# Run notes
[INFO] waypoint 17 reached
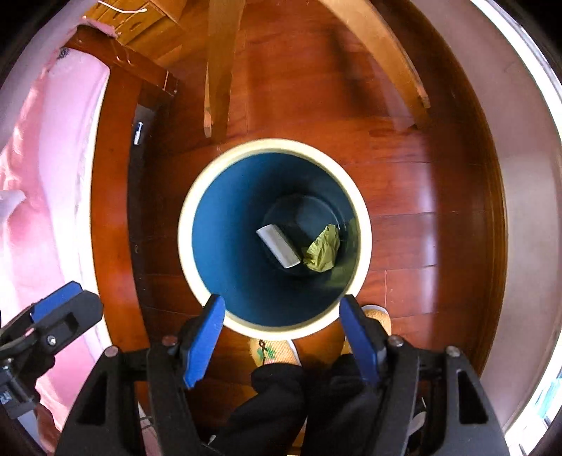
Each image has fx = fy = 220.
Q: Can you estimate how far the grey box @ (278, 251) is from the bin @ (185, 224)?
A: 189 millimetres
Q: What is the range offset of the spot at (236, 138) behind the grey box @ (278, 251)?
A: 94 millimetres
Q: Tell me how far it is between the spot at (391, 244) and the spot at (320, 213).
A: 177 millimetres
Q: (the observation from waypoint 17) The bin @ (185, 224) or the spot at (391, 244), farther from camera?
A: The spot at (391, 244)
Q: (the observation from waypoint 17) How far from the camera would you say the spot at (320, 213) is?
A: 442 millimetres
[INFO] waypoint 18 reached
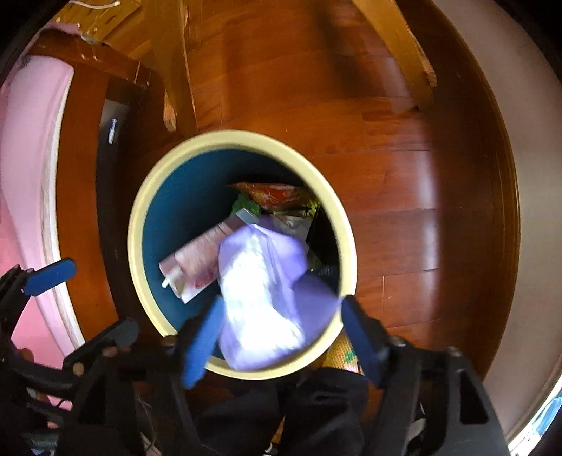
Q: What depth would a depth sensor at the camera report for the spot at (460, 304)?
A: 351 millimetres
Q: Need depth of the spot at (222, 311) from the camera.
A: 115 millimetres
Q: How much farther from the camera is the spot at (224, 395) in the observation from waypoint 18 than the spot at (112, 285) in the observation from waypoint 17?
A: 179 millimetres
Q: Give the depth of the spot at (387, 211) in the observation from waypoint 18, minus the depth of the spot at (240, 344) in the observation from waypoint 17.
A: -183 millimetres
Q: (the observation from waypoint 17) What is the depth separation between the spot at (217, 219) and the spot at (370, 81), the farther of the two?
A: 85 millimetres
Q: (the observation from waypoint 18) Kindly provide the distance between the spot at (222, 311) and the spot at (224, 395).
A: 651 millimetres
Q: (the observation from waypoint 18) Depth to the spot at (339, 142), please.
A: 367 millimetres
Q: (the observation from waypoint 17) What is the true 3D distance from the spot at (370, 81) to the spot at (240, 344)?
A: 798 millimetres
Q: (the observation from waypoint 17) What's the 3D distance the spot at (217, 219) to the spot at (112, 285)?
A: 318 millimetres
